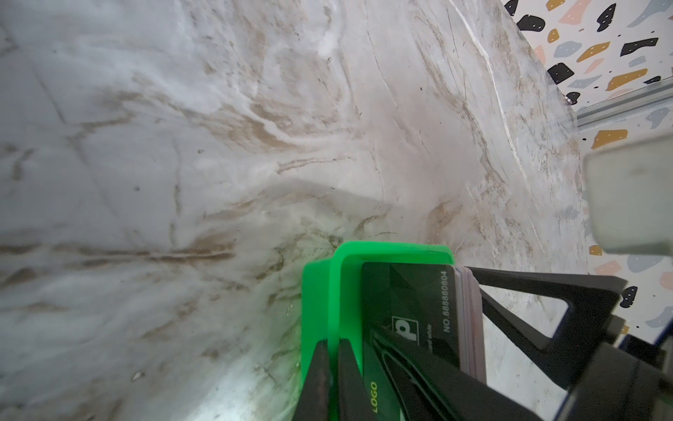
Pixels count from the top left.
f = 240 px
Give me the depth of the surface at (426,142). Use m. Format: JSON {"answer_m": 0.207}
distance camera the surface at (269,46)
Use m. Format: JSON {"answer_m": 0.133}
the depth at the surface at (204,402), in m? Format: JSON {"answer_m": 0.103}
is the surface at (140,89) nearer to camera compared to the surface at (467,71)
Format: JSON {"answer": true}
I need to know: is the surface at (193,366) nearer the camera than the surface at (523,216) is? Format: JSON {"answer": true}
